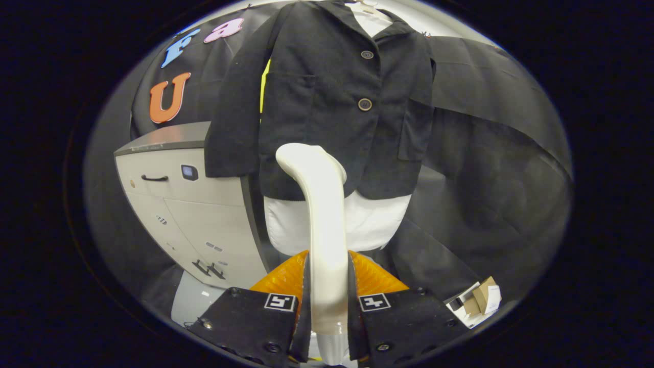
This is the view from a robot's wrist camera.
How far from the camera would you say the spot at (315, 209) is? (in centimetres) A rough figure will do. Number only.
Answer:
13
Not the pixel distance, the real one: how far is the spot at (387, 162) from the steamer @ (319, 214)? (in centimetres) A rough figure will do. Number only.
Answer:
23
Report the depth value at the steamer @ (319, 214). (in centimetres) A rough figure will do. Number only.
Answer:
13
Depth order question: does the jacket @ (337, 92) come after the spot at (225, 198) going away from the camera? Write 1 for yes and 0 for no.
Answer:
0
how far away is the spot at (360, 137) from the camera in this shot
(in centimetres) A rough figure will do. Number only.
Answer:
27
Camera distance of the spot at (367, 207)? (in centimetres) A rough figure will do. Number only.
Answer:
38
